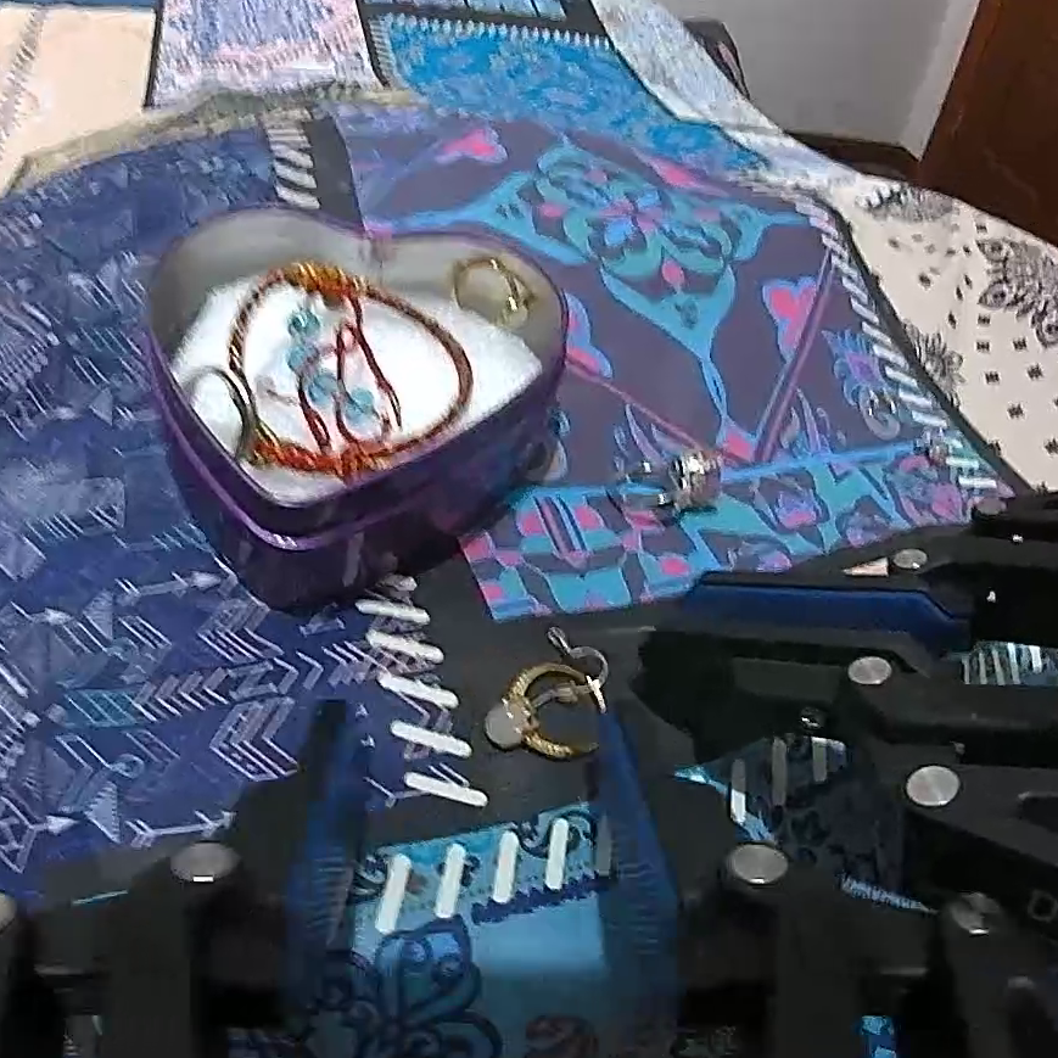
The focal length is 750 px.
To shove the purple-rimmed jewelry tray at (296, 554) toward the middle of the image, which side of it do you press on, right or left?
(1) right
(2) left
(2) left
Which side of the image, right or left, is farther from the purple-rimmed jewelry tray at (296, 554)?
(1) right
(2) left
(1) right
